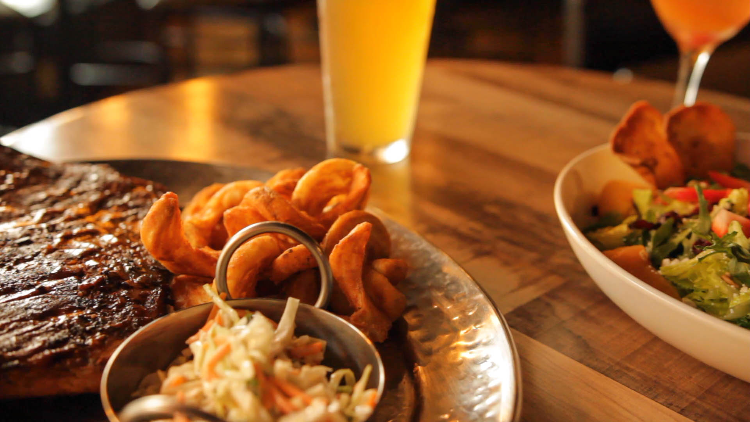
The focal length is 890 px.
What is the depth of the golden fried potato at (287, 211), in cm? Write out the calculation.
Opposite edges: (248, 191), (323, 236)
True size ≈ 4.2 cm
Size in the image = √((323 − 248)² + (236 − 191)²) = 87 px
Depth = focal length × true size / size in the image = 890 × 4.2 / 87 = 43.0 cm
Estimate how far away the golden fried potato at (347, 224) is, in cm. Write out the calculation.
Opposite edges: (321, 243), (391, 243)
True size ≈ 3.4 cm
Size in the image = 391 − 321 = 70 px
Depth = focal length × true size / size in the image = 890 × 3.4 / 70 = 43.2 cm
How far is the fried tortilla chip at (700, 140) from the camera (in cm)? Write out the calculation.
Opposite edges: (700, 102), (700, 178)
True size ≈ 4.4 cm
Size in the image = 178 − 102 = 76 px
Depth = focal length × true size / size in the image = 890 × 4.4 / 76 = 51.5 cm
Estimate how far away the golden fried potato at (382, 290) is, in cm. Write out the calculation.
Opposite edges: (364, 271), (403, 311)
True size ≈ 2.6 cm
Size in the image = √((403 − 364)² + (311 − 271)²) = 56 px
Depth = focal length × true size / size in the image = 890 × 2.6 / 56 = 41.3 cm
